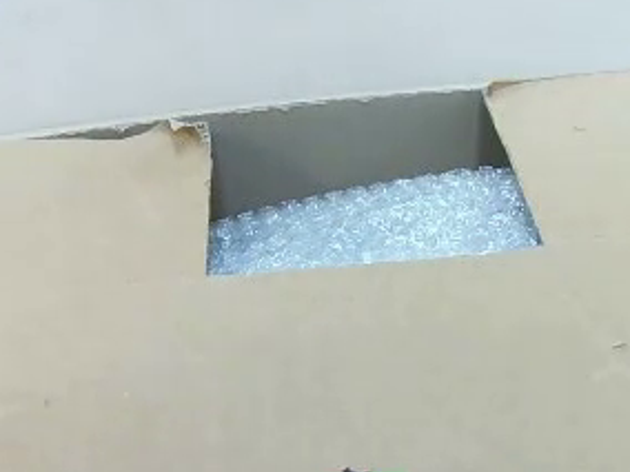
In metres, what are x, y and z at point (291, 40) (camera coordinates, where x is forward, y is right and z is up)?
(0.352, -0.010, 0.087)

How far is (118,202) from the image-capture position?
28.9 centimetres

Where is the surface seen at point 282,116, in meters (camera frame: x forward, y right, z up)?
(0.343, -0.014, 0.052)

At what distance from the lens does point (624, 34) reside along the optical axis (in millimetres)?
354

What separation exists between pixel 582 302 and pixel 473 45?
0.18m

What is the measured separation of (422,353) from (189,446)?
0.06 metres

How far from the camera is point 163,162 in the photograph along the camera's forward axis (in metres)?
0.31

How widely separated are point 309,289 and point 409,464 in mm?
59

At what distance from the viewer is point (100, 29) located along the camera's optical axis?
0.36m

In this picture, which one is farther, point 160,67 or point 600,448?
point 160,67

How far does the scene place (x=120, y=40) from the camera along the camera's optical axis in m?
0.35

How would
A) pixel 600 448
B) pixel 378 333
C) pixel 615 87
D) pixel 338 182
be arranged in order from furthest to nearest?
pixel 338 182
pixel 615 87
pixel 378 333
pixel 600 448

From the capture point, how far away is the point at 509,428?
0.17 m

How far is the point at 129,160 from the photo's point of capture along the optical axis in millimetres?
313

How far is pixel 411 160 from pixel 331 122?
4.1cm

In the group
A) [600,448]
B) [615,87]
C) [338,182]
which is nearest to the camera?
[600,448]

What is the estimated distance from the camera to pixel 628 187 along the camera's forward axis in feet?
0.89

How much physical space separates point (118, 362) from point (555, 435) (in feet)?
0.37

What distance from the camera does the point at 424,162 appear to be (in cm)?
36.2

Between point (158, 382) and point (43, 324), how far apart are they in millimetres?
48

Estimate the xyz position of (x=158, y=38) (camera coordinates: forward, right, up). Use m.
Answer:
(0.354, -0.071, 0.090)

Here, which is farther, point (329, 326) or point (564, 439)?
point (329, 326)

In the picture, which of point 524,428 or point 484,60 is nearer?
point 524,428
